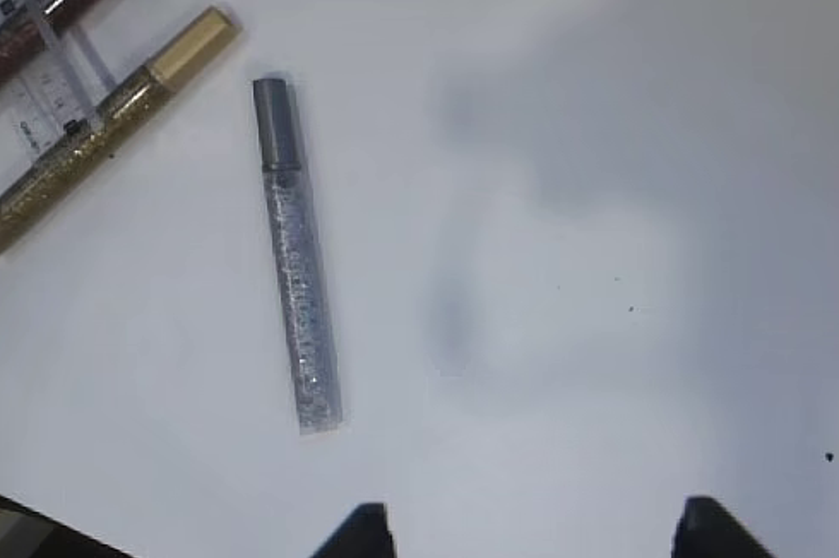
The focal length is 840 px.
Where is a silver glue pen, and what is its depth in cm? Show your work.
Location: (295, 254)
Opposite edges: (272, 78), (323, 430)
Apparent size = √((323 - 272)² + (430 - 78)²) = 356 px
Physical size ≈ 13.0 cm
Distance from the camera = focal length × physical size / apparent size = 840 × 13.0 / 356 = 30.7 cm
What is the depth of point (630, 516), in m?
0.33
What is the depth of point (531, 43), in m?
0.30
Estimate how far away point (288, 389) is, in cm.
32.7
